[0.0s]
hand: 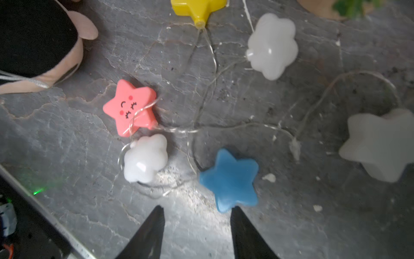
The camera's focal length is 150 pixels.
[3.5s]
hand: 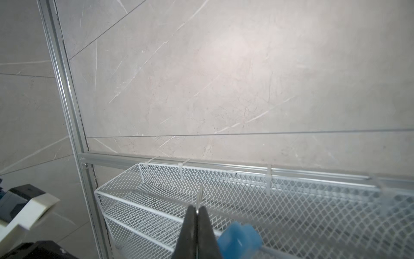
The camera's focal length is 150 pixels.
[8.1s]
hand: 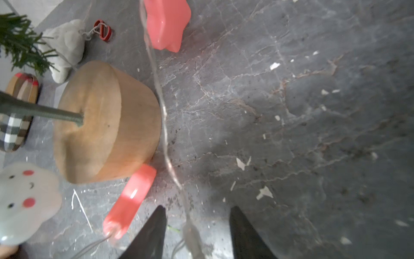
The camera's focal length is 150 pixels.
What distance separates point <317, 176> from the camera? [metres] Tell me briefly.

About 0.092 m.

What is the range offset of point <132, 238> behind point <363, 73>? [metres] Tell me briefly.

Something like 0.061 m.

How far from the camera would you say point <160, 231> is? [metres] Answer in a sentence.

Point <160, 231> sits about 0.082 m away.

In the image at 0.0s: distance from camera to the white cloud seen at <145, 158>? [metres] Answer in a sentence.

The white cloud seen at <145, 158> sits about 0.141 m away.

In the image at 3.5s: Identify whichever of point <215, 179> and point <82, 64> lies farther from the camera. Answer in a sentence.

Point <82, 64> lies farther out.

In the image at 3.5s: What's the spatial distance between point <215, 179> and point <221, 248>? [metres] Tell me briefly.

roughly 0.111 m

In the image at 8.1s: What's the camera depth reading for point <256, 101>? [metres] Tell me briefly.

Somewhere near 0.114 m.

